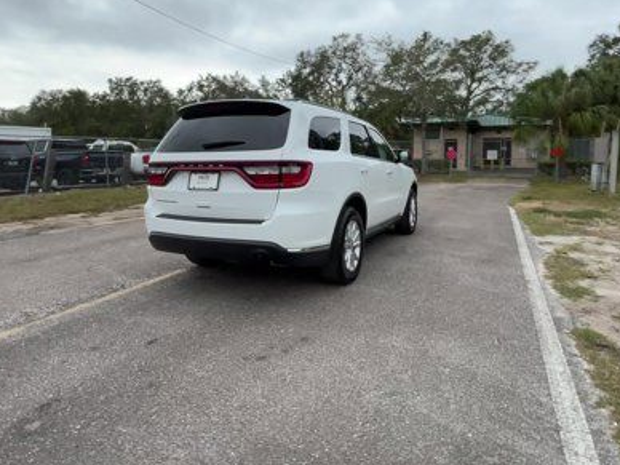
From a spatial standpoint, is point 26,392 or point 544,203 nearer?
point 26,392

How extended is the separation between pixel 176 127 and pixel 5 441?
3379 millimetres

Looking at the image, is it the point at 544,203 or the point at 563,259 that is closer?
the point at 563,259

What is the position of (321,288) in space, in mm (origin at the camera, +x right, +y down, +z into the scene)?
(118, 564, 5340)

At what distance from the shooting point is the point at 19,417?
2.86 metres

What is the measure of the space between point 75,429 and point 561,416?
267 cm

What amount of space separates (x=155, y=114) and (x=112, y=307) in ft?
204

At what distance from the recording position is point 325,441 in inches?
106

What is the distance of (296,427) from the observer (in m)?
2.82

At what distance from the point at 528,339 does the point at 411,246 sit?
3.60 meters

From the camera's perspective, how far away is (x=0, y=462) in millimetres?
2482

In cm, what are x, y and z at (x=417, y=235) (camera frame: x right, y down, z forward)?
(181, 3, 866)

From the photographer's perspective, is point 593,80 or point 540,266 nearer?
point 540,266

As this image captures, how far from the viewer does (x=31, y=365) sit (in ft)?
11.5

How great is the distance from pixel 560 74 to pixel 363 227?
79.6 ft

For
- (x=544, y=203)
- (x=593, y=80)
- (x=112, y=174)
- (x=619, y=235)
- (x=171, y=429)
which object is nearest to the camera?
(x=171, y=429)

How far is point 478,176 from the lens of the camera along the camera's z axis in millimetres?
32717

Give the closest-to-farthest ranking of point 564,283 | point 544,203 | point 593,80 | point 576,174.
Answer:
point 564,283
point 544,203
point 593,80
point 576,174

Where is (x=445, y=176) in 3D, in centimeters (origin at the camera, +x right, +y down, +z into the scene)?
(859, -367, 3255)

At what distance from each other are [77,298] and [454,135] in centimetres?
3784

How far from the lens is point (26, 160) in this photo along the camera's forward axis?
14.7m

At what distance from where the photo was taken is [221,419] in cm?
288

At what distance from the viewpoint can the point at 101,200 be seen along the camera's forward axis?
13298 mm
